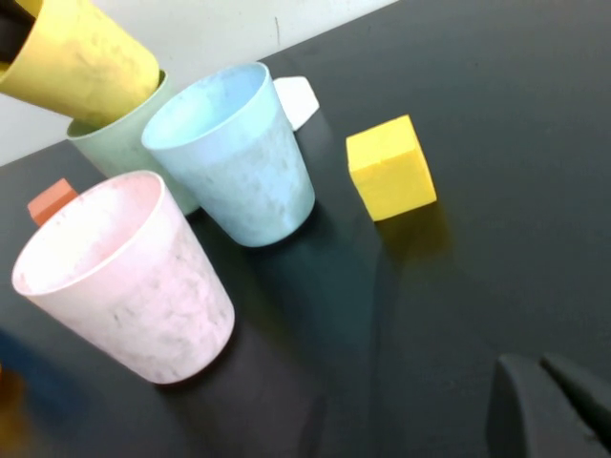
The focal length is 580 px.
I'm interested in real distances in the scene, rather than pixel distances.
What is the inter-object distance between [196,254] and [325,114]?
0.604 ft

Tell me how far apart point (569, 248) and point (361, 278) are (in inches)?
3.39

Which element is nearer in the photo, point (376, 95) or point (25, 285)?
point (25, 285)

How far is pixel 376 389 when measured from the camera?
212mm

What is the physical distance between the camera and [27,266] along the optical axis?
0.27 meters

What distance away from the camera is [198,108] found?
354 millimetres

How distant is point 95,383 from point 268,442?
0.12 metres

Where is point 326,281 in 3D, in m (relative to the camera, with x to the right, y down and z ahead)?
(0.013, 0.022, 0.274)

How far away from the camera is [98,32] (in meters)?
0.34

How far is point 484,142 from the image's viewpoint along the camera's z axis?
294mm

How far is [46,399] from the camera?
1.027ft

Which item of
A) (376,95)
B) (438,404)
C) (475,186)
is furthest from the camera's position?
(376,95)

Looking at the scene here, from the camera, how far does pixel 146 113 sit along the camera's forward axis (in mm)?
364

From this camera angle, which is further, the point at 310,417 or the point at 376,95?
the point at 376,95

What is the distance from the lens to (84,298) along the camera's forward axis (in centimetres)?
23.9

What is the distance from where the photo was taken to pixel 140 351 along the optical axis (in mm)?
267

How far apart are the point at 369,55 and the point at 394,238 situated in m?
0.23

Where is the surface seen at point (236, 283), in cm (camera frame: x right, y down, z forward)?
(-3.3, 2.6, 31.3)

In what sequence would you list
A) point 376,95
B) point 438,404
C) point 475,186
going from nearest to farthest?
1. point 438,404
2. point 475,186
3. point 376,95

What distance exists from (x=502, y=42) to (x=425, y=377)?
0.820ft

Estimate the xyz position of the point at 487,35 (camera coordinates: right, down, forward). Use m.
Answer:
(0.125, -0.132, 0.384)

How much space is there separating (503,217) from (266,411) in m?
0.13
